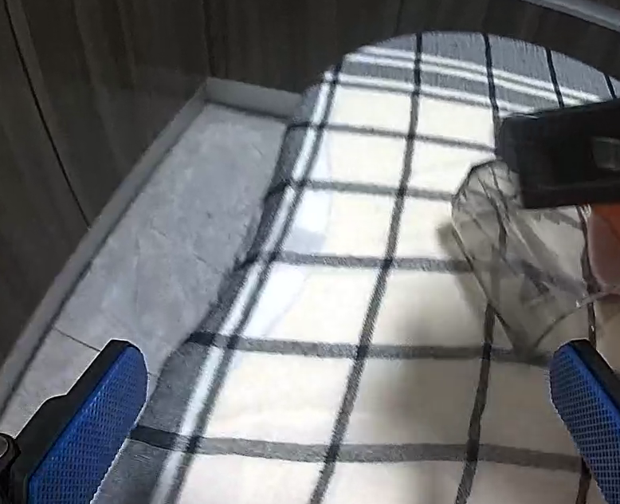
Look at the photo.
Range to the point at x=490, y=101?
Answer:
Approx. 13.7in
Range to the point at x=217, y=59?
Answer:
Approx. 37.5in
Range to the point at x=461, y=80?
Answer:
Approx. 14.3in
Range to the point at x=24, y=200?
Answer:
Approx. 22.5in
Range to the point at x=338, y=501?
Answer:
Approx. 7.2in
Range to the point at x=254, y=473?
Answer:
Approx. 7.4in
